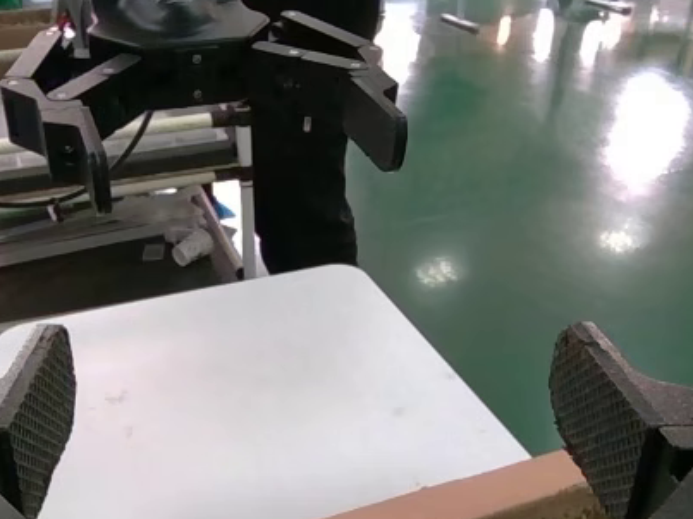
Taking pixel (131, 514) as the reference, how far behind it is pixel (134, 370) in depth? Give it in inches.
7.3 inches
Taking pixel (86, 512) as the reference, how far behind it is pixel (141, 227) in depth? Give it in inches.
38.5 inches
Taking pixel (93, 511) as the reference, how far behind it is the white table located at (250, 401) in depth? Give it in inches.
5.8 inches
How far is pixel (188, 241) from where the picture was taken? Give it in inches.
61.3 inches
